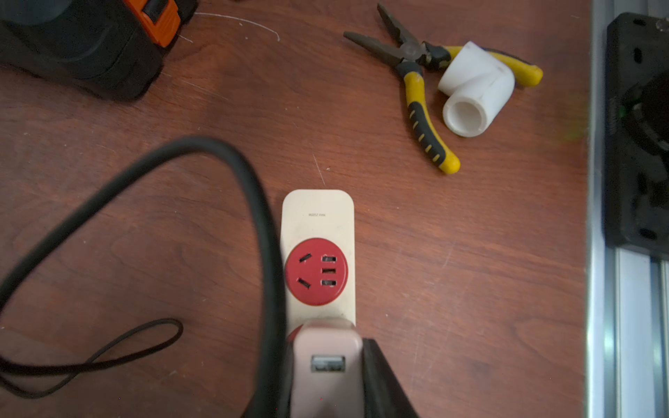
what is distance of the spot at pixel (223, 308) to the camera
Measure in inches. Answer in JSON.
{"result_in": 6.1}

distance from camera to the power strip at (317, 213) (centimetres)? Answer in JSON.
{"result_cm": 14.1}

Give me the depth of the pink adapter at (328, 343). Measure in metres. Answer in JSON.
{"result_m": 0.077}

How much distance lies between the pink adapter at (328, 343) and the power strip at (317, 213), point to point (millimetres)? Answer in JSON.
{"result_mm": 76}

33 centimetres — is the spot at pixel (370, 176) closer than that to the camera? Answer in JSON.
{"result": true}

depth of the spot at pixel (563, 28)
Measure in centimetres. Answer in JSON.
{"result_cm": 19.1}

